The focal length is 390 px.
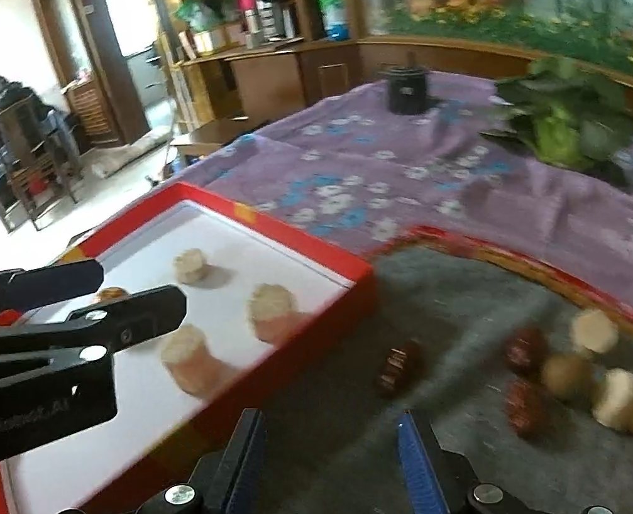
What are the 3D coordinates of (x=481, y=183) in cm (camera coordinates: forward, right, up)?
(32.3, 14.6, 7.0)

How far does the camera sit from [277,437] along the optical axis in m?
0.17

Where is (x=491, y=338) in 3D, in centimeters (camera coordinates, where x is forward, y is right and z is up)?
(18.8, 9.3, -4.1)

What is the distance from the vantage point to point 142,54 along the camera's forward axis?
3.62 metres

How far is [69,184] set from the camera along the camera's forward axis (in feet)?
9.50

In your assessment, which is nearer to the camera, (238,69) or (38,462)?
(38,462)

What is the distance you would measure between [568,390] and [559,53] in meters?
1.24

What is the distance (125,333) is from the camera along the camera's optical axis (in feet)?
0.39

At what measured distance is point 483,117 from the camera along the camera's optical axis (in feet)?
1.51

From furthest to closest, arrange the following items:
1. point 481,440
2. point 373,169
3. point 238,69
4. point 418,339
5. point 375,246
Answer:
point 238,69 → point 373,169 → point 375,246 → point 418,339 → point 481,440

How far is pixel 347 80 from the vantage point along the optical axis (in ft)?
4.74

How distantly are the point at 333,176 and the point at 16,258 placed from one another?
2.81m

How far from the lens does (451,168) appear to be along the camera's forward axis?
357 millimetres

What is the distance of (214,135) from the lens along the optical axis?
1469 millimetres

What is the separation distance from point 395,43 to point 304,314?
1329mm

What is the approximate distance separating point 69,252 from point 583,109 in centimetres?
50.2

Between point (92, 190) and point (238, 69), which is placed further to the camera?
point (92, 190)

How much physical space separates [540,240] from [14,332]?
0.990 feet

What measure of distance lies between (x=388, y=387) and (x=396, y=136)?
33.8cm

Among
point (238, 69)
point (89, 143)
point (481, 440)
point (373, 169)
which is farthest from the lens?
point (89, 143)

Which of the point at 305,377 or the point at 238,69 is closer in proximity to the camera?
the point at 305,377

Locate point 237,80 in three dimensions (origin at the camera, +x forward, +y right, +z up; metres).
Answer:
(1.655, -0.364, 0.833)

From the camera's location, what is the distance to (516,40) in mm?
1001
